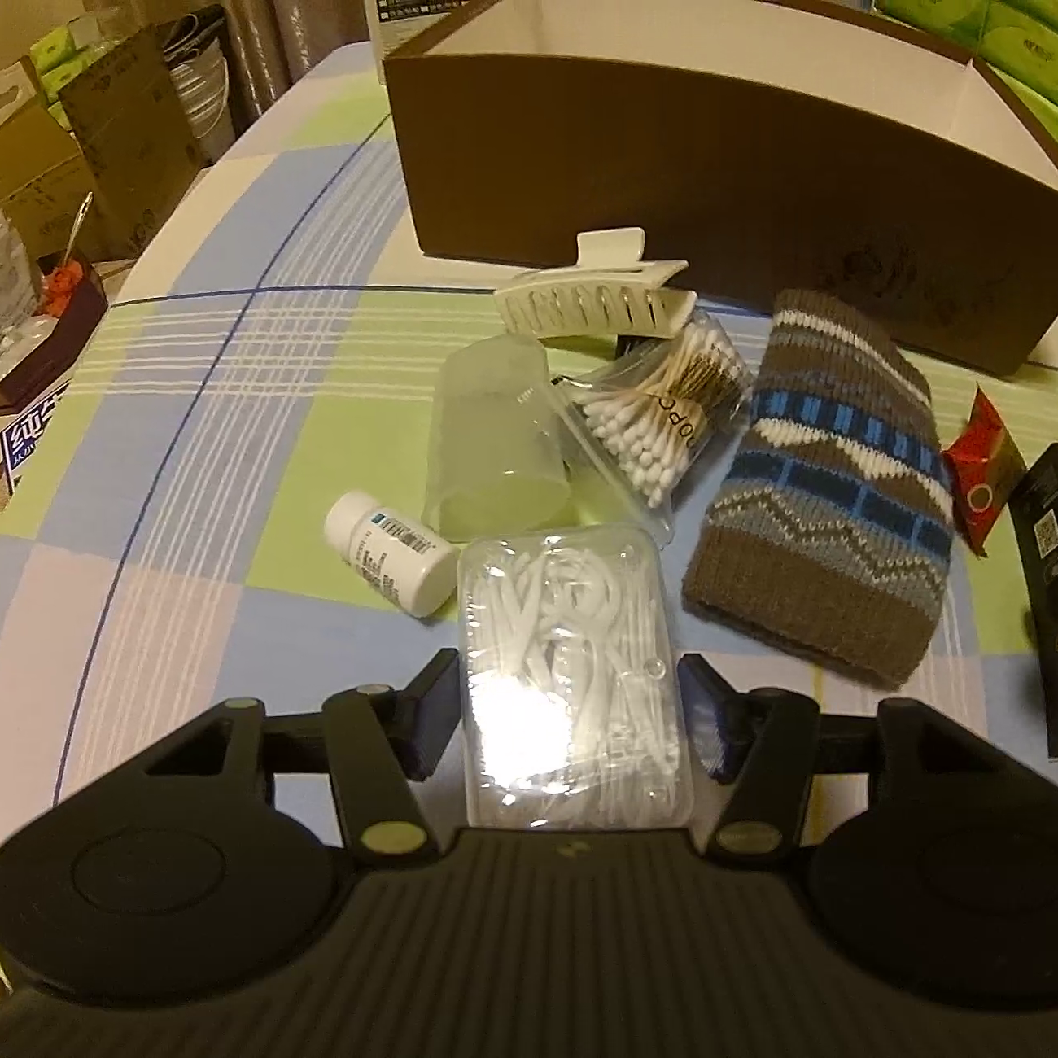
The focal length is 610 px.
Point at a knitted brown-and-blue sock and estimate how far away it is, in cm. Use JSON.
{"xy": [825, 496], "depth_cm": 19.3}
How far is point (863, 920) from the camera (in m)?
0.044
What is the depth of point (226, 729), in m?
0.081
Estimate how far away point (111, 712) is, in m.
0.184
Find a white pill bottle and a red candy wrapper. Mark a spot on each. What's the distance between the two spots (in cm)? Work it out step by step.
White pill bottle: pixel (391, 554), depth: about 19.2 cm
Red candy wrapper: pixel (984, 481), depth: about 20.8 cm
Gap in the image plane: about 23.0 cm
Depth gap = 20.8 - 19.2 = 1.6 cm
Total distance = sqrt(gap in the image plane^2 + depth gap^2) = sqrt(23.0^2 + 1.6^2) = 23.1 cm
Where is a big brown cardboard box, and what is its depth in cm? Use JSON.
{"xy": [713, 170], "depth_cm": 22.3}
